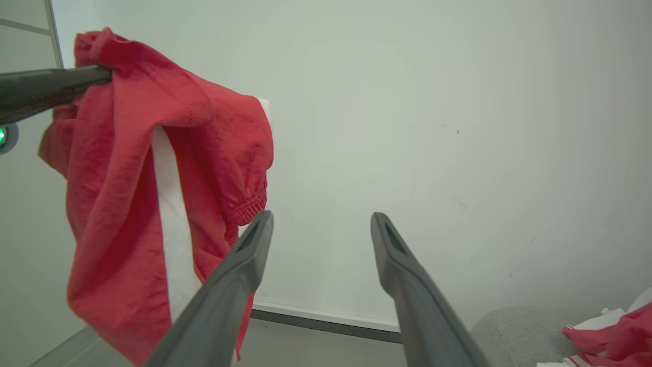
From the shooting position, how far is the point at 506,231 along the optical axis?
558mm

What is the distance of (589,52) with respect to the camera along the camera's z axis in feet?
1.389

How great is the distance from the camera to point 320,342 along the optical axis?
752 millimetres

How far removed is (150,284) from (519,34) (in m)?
0.674

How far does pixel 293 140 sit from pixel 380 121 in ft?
0.720

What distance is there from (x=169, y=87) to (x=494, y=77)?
578 mm

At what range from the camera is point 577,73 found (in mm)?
438

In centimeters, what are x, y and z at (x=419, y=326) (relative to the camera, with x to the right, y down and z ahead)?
(2.4, 3.1, 6.2)

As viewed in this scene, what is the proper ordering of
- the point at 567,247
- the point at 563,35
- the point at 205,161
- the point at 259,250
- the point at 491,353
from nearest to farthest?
the point at 259,250, the point at 205,161, the point at 491,353, the point at 563,35, the point at 567,247

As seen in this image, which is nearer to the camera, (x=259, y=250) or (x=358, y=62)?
(x=259, y=250)

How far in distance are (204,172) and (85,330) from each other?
91.1cm

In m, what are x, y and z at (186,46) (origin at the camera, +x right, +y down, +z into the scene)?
(-0.369, -0.418, 0.636)

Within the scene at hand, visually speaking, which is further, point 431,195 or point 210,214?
point 431,195

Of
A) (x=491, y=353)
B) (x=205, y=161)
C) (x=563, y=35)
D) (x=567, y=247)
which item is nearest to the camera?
(x=205, y=161)

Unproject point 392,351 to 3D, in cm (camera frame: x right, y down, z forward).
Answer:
(19.2, 42.2, 70.1)

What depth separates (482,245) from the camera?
1.910 feet

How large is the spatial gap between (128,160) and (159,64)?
0.064 m

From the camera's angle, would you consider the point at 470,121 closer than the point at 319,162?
Yes

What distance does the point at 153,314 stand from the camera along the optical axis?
0.139 m

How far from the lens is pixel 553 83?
0.455 metres

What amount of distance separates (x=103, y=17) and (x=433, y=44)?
91.7 centimetres

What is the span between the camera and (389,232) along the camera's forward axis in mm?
95

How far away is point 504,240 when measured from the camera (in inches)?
22.26
